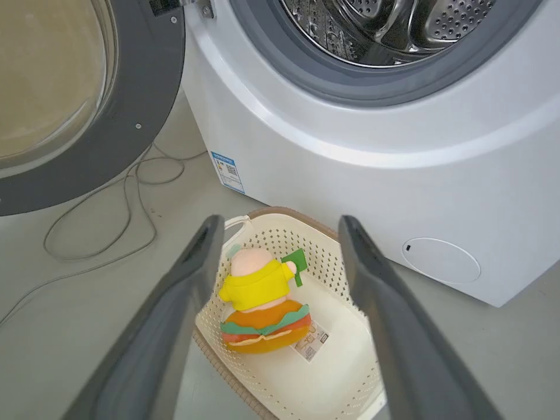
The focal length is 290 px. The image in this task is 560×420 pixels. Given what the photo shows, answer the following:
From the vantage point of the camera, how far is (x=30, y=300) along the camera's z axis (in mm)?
607

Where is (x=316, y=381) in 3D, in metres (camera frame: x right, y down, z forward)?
(0.057, 0.266, 0.443)

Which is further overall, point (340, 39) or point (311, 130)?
point (340, 39)

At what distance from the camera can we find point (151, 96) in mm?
397

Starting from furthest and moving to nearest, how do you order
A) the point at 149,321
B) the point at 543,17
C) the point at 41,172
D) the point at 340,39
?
the point at 340,39, the point at 41,172, the point at 543,17, the point at 149,321

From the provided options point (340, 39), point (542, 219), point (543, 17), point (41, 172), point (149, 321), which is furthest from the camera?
point (340, 39)

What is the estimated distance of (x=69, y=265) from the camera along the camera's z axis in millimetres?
660

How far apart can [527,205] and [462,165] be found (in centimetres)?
7.9

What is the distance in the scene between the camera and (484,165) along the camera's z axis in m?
0.307

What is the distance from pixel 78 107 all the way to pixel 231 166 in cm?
31.3

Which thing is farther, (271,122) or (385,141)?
(271,122)

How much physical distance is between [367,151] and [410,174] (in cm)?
6.5

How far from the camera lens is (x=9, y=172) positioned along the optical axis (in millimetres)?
345

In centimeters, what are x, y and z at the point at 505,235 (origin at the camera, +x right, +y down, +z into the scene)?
(28.0, 3.2, 35.4)

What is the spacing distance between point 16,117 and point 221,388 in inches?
18.65

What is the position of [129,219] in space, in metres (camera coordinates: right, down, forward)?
(-0.388, 0.024, 0.733)

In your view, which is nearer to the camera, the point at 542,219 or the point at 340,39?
the point at 542,219

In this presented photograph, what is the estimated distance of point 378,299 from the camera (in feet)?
0.255

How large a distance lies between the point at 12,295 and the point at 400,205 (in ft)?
2.727

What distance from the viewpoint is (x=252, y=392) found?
13.58 inches

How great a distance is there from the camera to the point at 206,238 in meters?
0.097

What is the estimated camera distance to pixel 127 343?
6.2 cm

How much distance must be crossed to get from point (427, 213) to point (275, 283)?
24.7 centimetres
